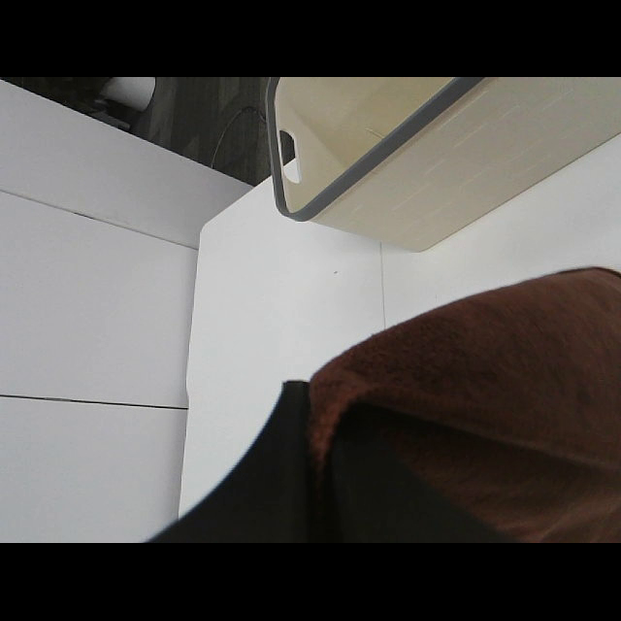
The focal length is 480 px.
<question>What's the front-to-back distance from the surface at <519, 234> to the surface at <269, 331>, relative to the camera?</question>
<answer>33.8 centimetres</answer>
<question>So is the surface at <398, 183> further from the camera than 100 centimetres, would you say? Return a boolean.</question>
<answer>False</answer>
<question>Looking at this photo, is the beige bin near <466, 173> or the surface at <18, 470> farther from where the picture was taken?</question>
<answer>The surface at <18, 470></answer>
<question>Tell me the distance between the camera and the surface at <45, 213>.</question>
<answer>100.2 centimetres</answer>
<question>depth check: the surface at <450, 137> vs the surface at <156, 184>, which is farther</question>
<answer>The surface at <156, 184></answer>
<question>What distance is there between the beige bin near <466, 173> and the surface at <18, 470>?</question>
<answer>85.1 centimetres</answer>
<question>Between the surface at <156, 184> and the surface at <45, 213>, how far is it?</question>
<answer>31.2 centimetres</answer>
